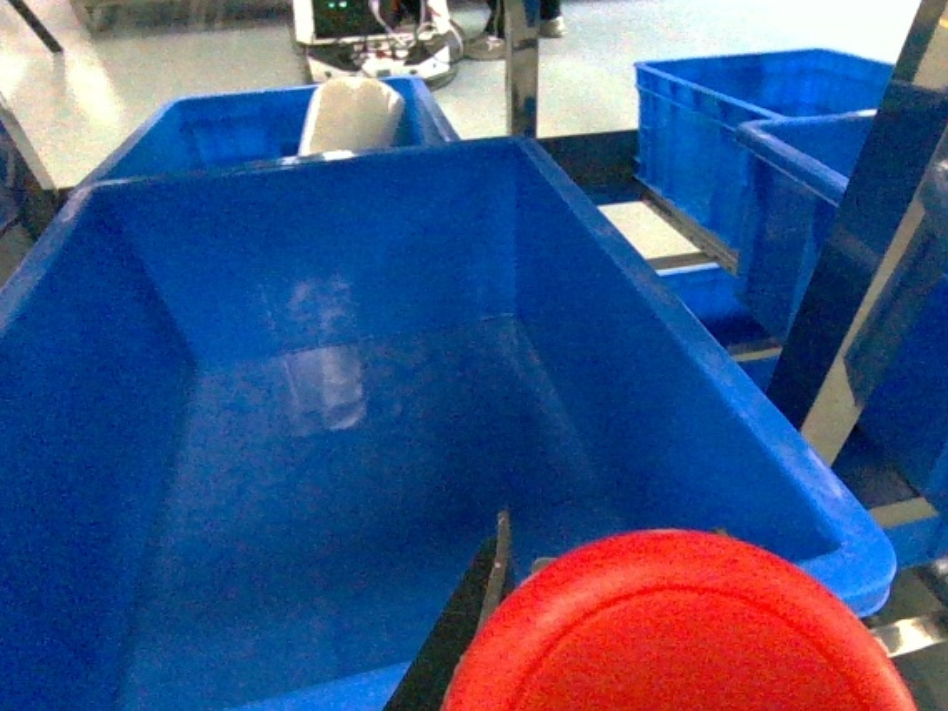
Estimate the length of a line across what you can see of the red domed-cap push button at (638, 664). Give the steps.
True size ≈ 3.9 cm
Edges: (457, 664), (892, 664)
Size in pixels = 892 - 457 = 435 px
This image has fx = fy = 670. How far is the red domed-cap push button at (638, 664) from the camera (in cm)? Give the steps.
Distance = focal length × true size / size in pixels = 670 × 3.9 / 435 = 6.0 cm
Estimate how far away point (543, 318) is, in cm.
56.0
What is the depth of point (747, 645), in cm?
5.8
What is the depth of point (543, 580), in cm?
6.1
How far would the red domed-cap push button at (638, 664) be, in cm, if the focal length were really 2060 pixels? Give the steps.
Distance = focal length × true size / size in pixels = 2060 × 3.9 / 435 = 18.5 cm
